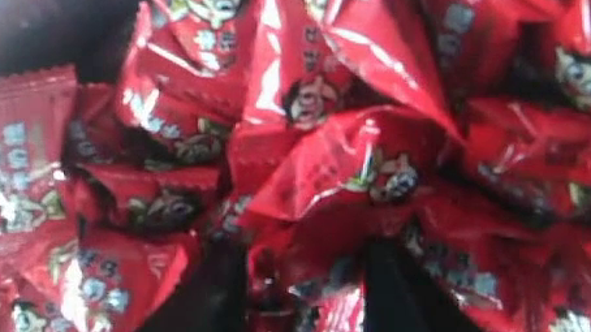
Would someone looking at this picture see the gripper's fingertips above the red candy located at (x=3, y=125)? no
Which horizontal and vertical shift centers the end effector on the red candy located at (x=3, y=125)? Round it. left 0.07 m, up 0.02 m
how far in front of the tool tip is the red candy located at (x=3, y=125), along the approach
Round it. ~0.03 m
